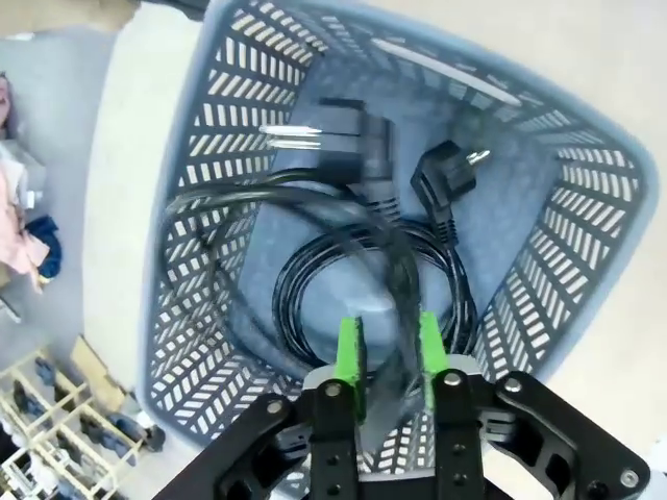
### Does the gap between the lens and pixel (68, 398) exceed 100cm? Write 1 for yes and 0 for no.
1

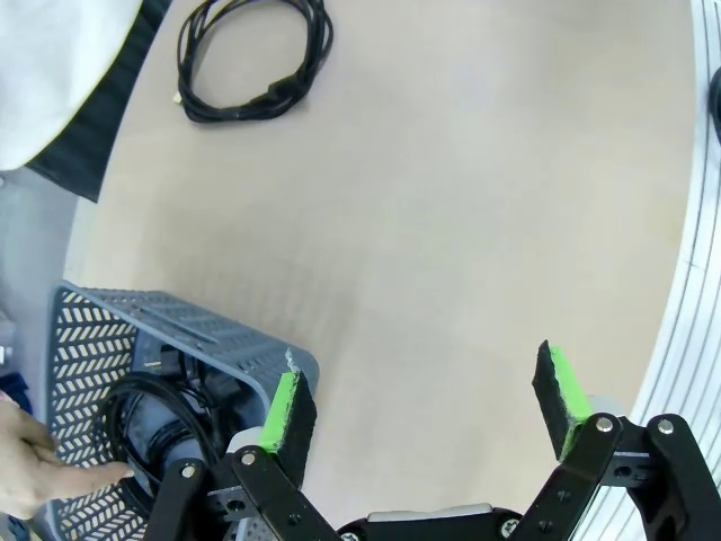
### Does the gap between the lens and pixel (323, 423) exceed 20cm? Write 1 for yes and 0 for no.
1

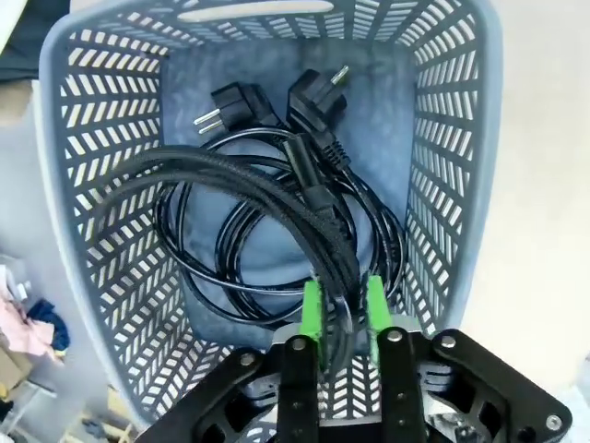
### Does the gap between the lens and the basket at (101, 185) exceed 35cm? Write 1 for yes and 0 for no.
0

